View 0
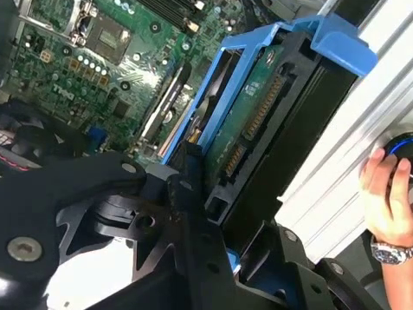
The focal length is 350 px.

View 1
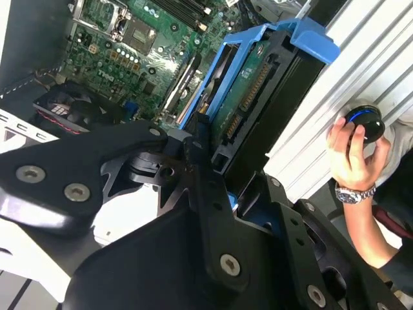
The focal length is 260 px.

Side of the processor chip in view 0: left.
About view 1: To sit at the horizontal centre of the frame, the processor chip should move right.
